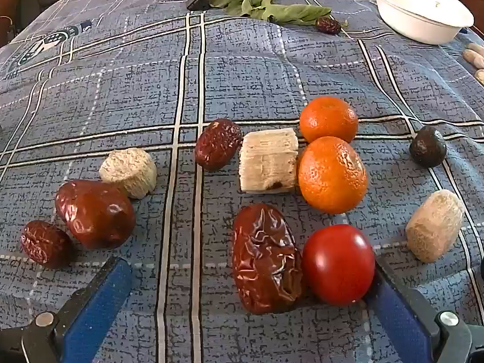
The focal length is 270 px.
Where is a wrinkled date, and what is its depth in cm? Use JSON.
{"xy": [266, 256], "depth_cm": 9.0}
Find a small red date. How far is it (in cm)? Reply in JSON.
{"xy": [46, 244], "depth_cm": 9.7}
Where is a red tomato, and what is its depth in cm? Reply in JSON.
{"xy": [338, 256], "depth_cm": 8.8}
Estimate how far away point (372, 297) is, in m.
0.094
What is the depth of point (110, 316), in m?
0.083
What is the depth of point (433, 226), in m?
0.097
